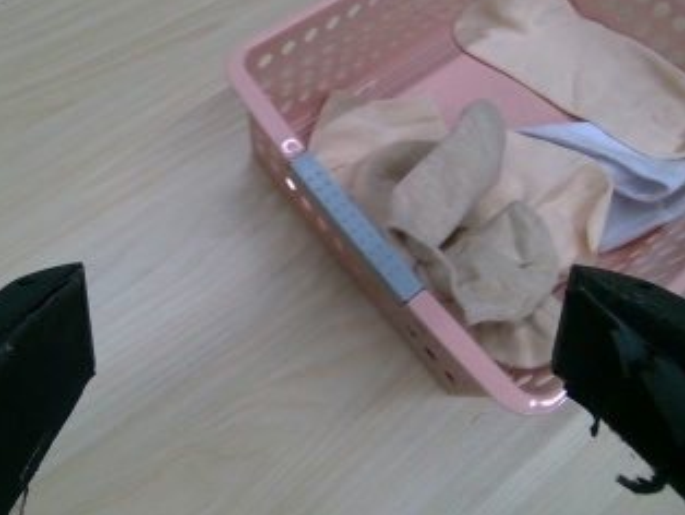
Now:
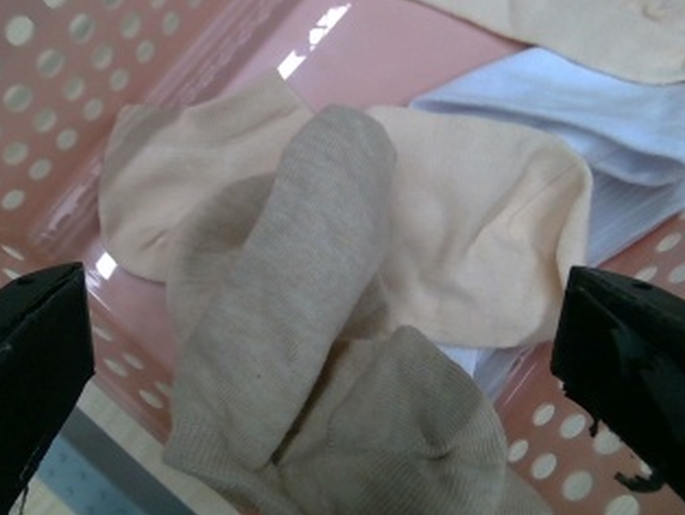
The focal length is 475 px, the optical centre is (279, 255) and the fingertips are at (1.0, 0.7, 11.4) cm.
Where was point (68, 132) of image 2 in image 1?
[308, 90]
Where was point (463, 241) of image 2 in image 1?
[533, 204]
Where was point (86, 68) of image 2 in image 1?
[337, 58]
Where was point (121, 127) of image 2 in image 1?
[332, 100]
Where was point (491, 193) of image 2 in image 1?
[553, 181]
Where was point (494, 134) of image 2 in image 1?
[559, 151]
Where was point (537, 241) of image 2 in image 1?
[575, 219]
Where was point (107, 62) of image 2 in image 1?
[346, 59]
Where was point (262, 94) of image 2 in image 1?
[419, 105]
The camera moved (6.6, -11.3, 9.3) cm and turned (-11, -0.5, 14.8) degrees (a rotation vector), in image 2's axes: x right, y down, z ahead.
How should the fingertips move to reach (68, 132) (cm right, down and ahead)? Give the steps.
Same point in image 1: (308, 90)
Lens distortion: small
With the camera's turn undone = (308, 90) rotated by (11, 0.5, -14.8) degrees = (255, -23)
Parallax in x = 255 - 68 = 187 px
Pixels from centre = 255 - 279 = -24 px
Depth = (focal length * move right - pixels from centre * move ahead) / parallax = (475 * 6.6 - (-24) * 9.3) / 187 = (3135 - (-223.2)) / 187 = 3358.2 / 187 = 18.0 cm
Right of the camera = (x - centre x) * depth / focal length = (68 - 279) * 18.0 / 475 = -8.0 cm
Down from the camera = (y - centre y) * depth / focal length = (132 - 255) * 18.0 / 475 = -4.7 cm
Offset = (right, down, depth) - fingertips = (-8.0, -4.7, 18.0) - (1.0, 0.7, 11.4) = (-9.0, -5.4, 6.6) cm
Is that point where the fingertips would close? no
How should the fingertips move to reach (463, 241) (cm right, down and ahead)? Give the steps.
Same point in image 1: (533, 204)
Lens distortion: small
With the camera's turn undone = (533, 204) rotated by (11, 0.5, -14.8) degrees = (517, 40)
Parallax in y = 40 - 241 = -201 px
Pixels from centre = 40 - 255 = -215 px
Depth = (focal length * move down - pixels from centre * move ahead) / parallax = (475 * (-11.3) - (-215) * 9.3) / (-201) = (-5367.5 - (-1999.5)) / (-201) = -3368 / (-201) = 16.8 cm
Right of the camera = (x - centre x) * depth / focal length = (463 - 279) * 16.8 / 475 = 6.5 cm
Down from the camera = (y - centre y) * depth / focal length = (241 - 255) * 16.8 / 475 = -0.5 cm
Offset = (right, down, depth) - fingertips = (6.5, -0.5, 16.8) - (1.0, 0.7, 11.4) = (5.5, -1.2, 5.4) cm
Is that point where the fingertips would close? no
